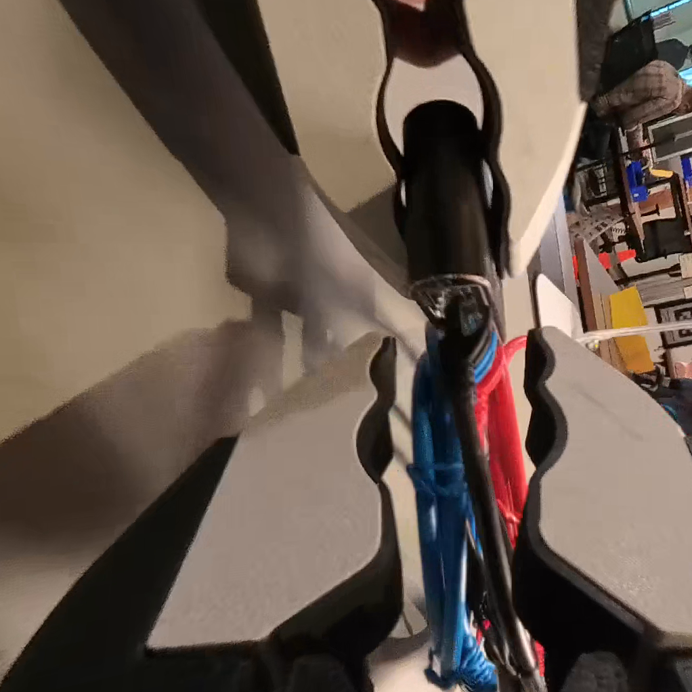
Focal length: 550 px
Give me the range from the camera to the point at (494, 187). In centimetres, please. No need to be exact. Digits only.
15
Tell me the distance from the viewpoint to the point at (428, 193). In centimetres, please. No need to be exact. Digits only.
14
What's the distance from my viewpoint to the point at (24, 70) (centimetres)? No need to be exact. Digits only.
14
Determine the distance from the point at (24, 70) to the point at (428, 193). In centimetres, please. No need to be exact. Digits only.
9
